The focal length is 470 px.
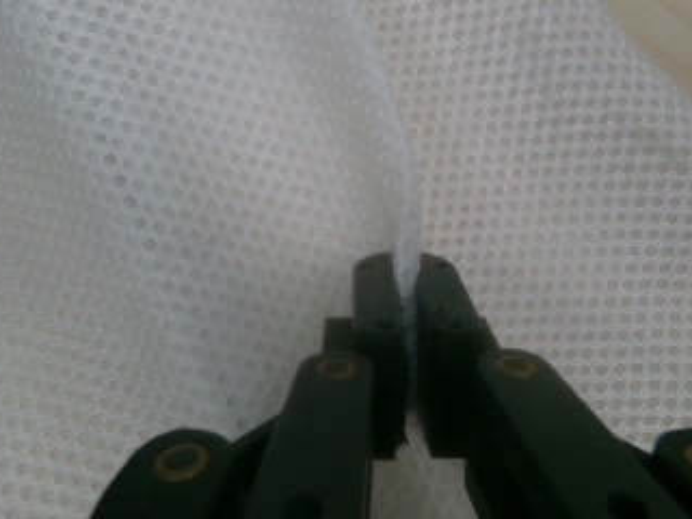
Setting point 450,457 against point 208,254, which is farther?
point 208,254

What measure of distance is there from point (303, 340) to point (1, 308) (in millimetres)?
69

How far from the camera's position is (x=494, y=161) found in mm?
114

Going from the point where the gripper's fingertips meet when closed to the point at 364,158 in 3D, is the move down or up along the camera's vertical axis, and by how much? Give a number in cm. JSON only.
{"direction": "up", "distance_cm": 2.9}

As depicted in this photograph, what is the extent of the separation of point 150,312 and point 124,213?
22mm

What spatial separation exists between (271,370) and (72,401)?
1.67 inches

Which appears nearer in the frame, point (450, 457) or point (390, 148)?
point (450, 457)

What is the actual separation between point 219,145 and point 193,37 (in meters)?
0.026

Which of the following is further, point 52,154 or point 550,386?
point 52,154

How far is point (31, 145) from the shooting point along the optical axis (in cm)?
10.9

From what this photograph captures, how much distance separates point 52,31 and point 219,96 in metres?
0.040

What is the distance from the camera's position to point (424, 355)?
0.263ft

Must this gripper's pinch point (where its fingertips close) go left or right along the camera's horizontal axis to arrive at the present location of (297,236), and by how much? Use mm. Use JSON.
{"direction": "left", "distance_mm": 22}

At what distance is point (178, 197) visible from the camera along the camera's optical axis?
102 millimetres

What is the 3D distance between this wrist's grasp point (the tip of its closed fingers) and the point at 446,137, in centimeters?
3.9

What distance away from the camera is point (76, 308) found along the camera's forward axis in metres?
0.106

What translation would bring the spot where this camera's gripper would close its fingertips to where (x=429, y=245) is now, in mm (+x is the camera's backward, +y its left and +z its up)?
(-2, -9, 10)

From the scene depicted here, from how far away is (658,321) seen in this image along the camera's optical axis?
107 millimetres

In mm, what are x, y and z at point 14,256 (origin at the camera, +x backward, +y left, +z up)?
(-109, 76, 1)

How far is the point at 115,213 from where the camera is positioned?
10.3 centimetres

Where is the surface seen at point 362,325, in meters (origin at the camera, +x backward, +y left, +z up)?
(-0.075, -0.003, -0.011)

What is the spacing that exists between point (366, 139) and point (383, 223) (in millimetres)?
19

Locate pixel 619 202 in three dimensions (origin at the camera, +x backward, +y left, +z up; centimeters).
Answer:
(-11.1, -6.6, 1.4)

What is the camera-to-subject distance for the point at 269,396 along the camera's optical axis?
100 mm

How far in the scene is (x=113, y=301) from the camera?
104 millimetres
